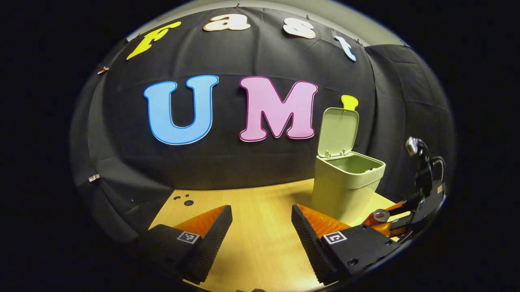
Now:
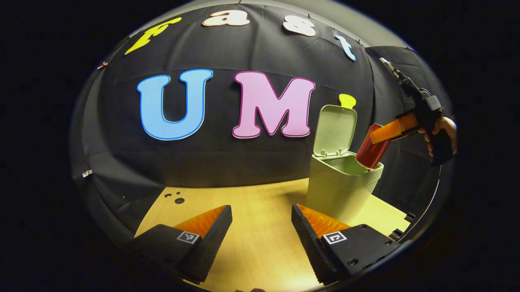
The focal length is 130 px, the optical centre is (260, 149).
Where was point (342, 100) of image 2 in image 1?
[344, 101]
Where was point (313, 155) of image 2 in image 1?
[318, 156]
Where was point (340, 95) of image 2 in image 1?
[342, 97]
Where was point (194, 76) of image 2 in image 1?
[200, 82]
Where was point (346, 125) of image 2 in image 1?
[348, 126]
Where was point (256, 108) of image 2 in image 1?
[262, 112]
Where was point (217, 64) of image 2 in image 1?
[222, 70]
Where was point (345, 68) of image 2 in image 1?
[346, 69]
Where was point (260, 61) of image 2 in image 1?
[263, 65]
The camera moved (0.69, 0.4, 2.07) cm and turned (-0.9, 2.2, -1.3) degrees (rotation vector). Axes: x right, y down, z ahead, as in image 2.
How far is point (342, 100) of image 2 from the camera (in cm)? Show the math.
Match in image 1: (344, 101)
Lens distortion: too large to triangulate
Depth ≈ 58.3 cm
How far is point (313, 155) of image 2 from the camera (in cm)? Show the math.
Match in image 1: (318, 156)
Lens distortion: small
With the camera's turn undone = (318, 156) rotated by (0.9, -2.2, 1.3) degrees = (312, 155)
Parallax in x = 312 − 313 = -1 px, too small to triangulate
Depth ≈ 41.1 cm
